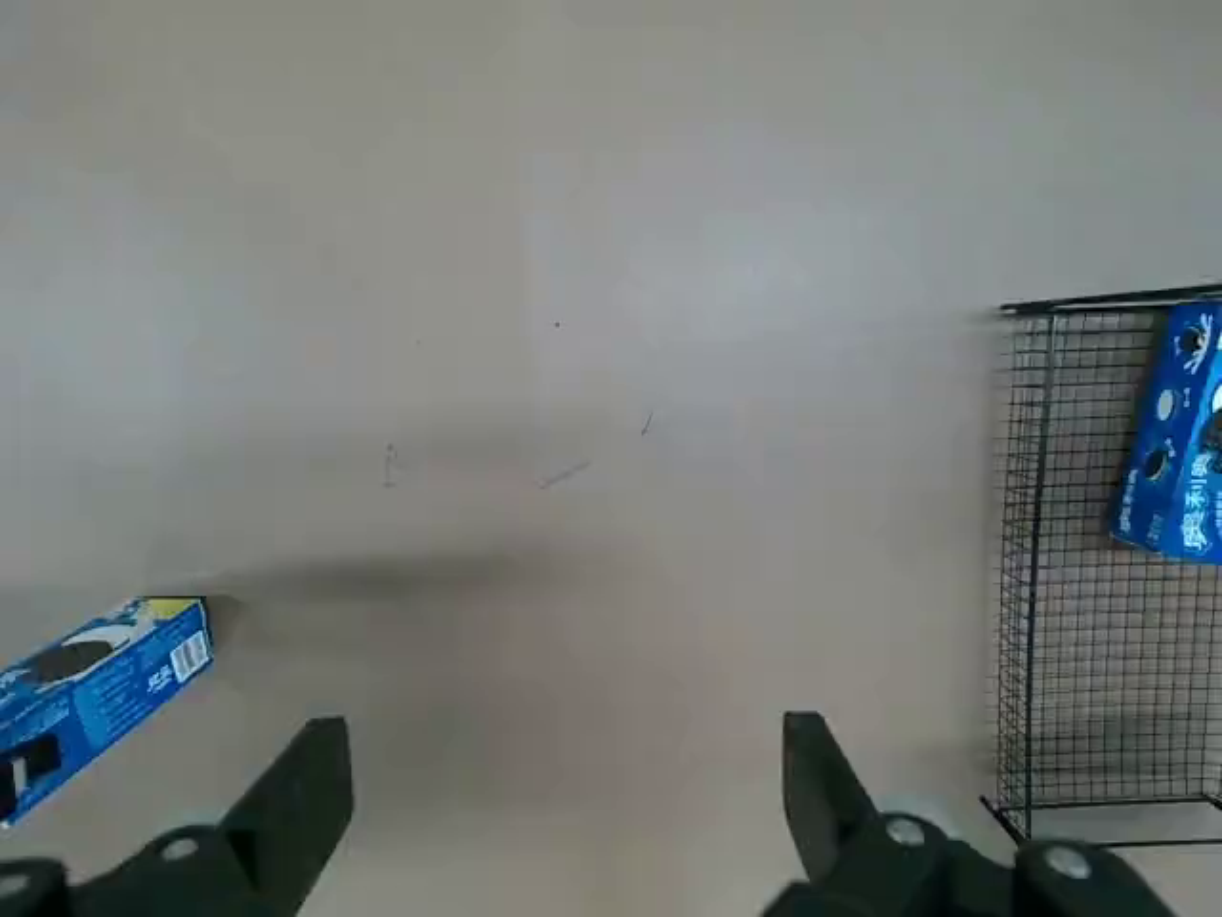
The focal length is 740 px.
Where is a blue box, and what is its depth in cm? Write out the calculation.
Pixel: (1169, 507)
Endpoints: (1166, 329), (1166, 554)
Size in the image = 554 − 329 = 225 px
Physical size ≈ 16.0 cm
Distance = focal length × physical size ÷ size in the image = 740 × 16.0 ÷ 225 = 52.6 cm
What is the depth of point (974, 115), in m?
0.517
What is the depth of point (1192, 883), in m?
0.604
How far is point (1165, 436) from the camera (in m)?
0.509
